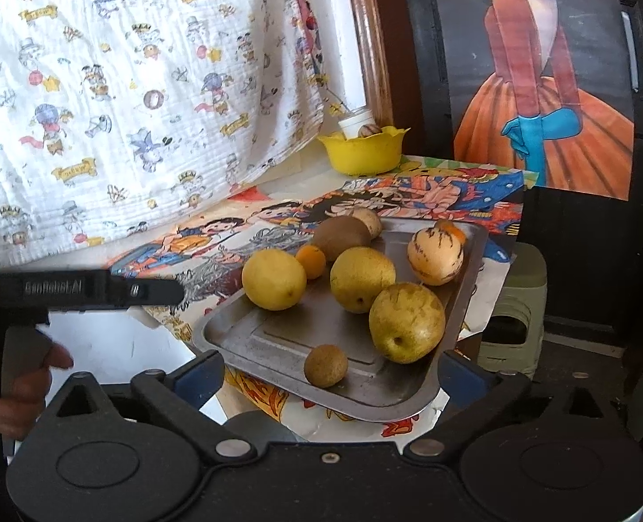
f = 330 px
hey which is further back, the spot at (491, 182) or the spot at (68, 251) -> The spot at (491, 182) sits farther back.
How far is the spot at (258, 371) from where the picture was taken (m)? -> 0.210m or so.
Now find how far the spot at (364, 142) is from the spot at (68, 251). In m, please. -> It comes to 0.602m.
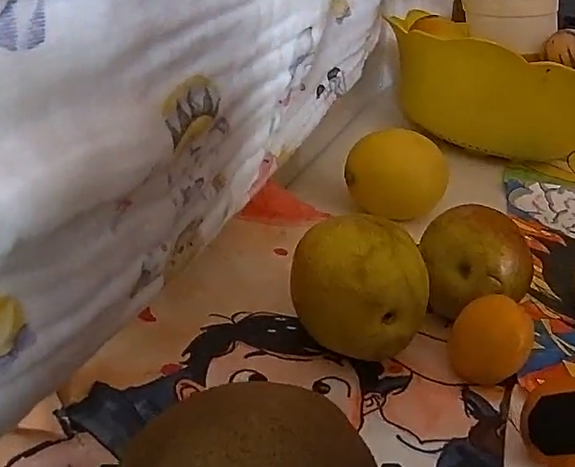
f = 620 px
hey which is further back, the spot at (262, 292) or the spot at (102, 61) -> The spot at (262, 292) sits farther back.
How far is the spot at (254, 456) from where the picture was taken (m)? -> 0.118m or so.
Now find how far the spot at (45, 13) is from the spot at (503, 317). In m, please. -> It comes to 0.186m.
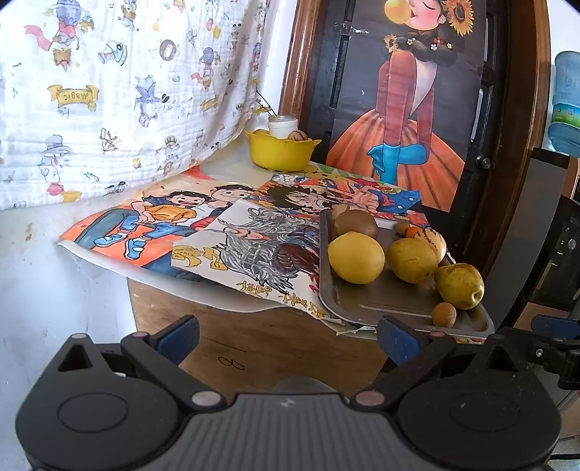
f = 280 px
hey which is further back, the spot at (49, 221) or the spot at (372, 43) -> The spot at (372, 43) sits farther back.
How far is the spot at (382, 20) from where the picture was taken (m)? -> 0.838m or so.
Now find how far the spot at (382, 20) is from the spot at (292, 109). In m, please. -> It comes to 0.591m.
